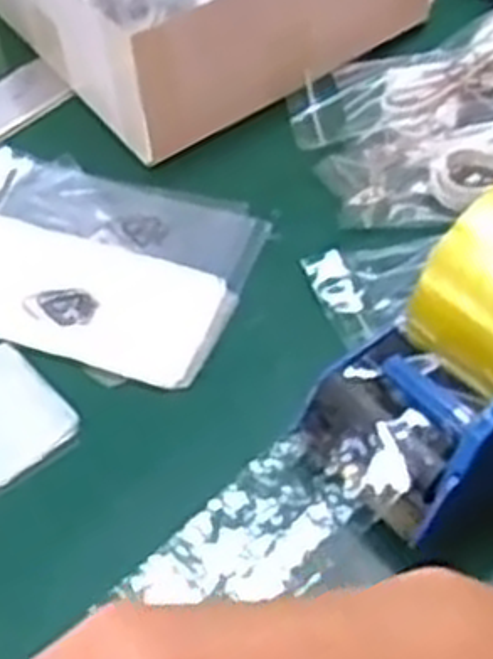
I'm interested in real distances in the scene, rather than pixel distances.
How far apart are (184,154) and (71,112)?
77 millimetres

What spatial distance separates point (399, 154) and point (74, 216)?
17.6cm

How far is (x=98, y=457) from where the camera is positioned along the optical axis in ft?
1.830

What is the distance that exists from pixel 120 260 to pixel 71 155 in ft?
0.306

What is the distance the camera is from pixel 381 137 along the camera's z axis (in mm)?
648

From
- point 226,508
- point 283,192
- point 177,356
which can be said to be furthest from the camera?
point 283,192

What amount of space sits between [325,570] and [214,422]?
0.098 meters

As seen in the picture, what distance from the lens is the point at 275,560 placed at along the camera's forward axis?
0.498m

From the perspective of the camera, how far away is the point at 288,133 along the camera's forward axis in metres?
0.670

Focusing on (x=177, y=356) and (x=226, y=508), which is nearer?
(x=226, y=508)

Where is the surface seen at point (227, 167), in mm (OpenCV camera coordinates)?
(-11, -90, 666)

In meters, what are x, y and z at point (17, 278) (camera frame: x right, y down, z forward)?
(-0.119, -0.026, 0.620)

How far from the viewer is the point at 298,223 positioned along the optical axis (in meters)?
0.637

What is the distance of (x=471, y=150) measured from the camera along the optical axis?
24.51 inches

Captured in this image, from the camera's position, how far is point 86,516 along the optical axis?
1.780 feet

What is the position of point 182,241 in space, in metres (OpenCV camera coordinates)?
(-0.034, -0.046, 0.638)

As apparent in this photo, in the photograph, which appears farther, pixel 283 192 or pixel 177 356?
pixel 283 192

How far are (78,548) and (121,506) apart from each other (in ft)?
0.089

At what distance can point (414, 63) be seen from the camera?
66.9 centimetres

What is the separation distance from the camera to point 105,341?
0.593m

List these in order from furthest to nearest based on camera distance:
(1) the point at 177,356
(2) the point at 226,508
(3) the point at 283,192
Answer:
(3) the point at 283,192 → (1) the point at 177,356 → (2) the point at 226,508

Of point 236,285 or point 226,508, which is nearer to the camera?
point 226,508

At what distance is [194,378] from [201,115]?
0.163 metres
